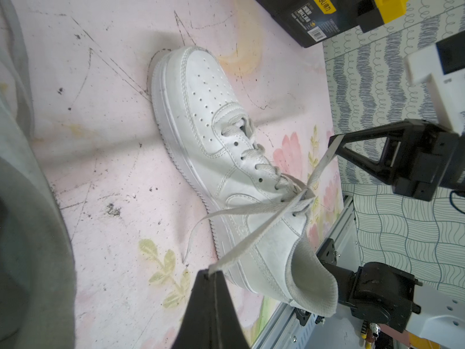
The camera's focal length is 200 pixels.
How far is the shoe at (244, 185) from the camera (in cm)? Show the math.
Real size ≈ 24.3 cm
Edge pixels: (196, 46), (286, 302)
Size in pixels = √((286 - 196)² + (302 - 46)²) = 271 px
Distance from the camera = focal length · real size / size in pixels = 200 · 24.3 / 271 = 17.9 cm
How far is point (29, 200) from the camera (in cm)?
7.7
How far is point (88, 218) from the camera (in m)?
0.17
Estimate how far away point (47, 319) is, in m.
0.07
